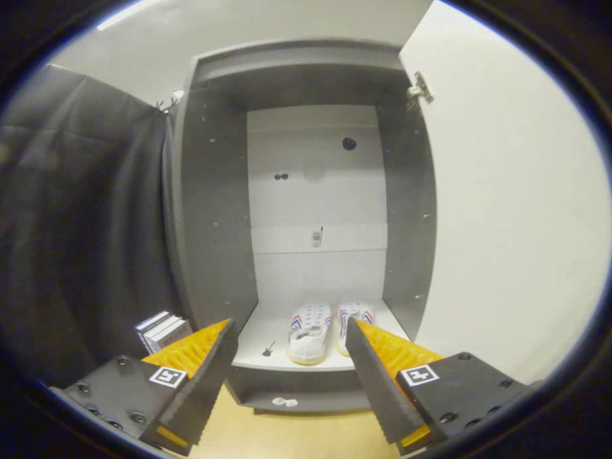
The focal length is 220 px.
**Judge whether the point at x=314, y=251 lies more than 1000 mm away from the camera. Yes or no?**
no

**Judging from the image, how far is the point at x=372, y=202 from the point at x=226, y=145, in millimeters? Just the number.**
374

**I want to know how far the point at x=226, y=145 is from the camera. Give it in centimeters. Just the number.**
39.6

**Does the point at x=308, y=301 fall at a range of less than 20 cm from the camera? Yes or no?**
no

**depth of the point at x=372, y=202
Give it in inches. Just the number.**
21.0

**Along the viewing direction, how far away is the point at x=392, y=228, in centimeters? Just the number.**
49.0

